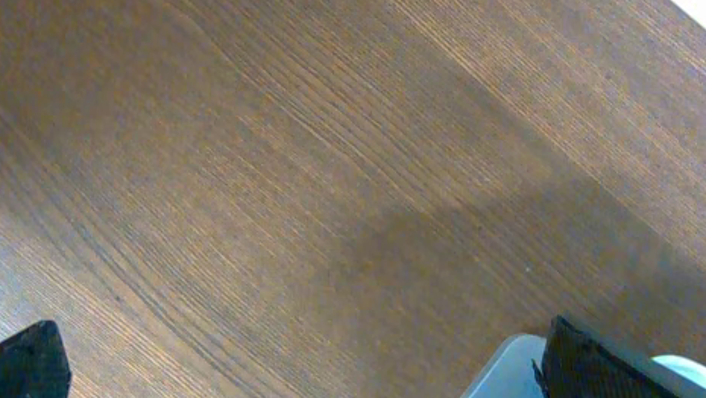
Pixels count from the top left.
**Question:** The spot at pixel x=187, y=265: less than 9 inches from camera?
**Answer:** Nope.

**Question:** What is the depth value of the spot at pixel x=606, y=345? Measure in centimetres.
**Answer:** Looks like 8.4 centimetres.

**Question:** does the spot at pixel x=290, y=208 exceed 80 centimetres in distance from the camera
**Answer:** Nope.

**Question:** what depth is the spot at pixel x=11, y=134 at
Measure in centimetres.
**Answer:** The camera is 30.9 centimetres from the spot at pixel x=11, y=134.

